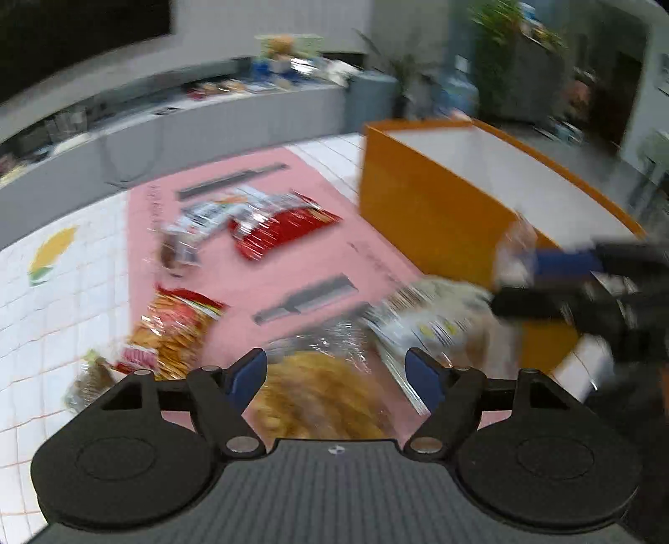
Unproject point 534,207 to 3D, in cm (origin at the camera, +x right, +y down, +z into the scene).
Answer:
(28.0, -10.0, 36.7)

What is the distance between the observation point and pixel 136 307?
270 millimetres

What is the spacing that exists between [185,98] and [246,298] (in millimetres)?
1588

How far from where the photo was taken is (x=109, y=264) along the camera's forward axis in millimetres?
310

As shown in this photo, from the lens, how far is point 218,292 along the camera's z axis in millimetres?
291

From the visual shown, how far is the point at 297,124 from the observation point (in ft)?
4.965

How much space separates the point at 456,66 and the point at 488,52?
40.0cm

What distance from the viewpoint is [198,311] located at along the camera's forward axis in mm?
222

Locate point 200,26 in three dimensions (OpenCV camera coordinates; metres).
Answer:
(-0.672, -1.258, 1.071)

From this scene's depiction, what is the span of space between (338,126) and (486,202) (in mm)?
1638

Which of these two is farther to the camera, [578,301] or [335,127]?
[335,127]

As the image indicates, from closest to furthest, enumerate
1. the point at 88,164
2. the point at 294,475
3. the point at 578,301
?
1. the point at 294,475
2. the point at 578,301
3. the point at 88,164

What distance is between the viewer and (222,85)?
4.479 feet

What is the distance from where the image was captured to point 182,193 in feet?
1.375

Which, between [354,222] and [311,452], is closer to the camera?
[311,452]

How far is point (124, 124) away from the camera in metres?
1.073

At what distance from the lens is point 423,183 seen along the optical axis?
271 millimetres

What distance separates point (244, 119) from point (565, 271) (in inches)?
60.37

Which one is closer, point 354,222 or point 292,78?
point 354,222

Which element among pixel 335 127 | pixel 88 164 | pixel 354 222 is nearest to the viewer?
pixel 354 222

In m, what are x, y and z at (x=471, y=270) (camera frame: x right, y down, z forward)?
(0.120, -0.007, 0.258)

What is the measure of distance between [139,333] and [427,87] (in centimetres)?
254.6

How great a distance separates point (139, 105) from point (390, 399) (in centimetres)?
175.9
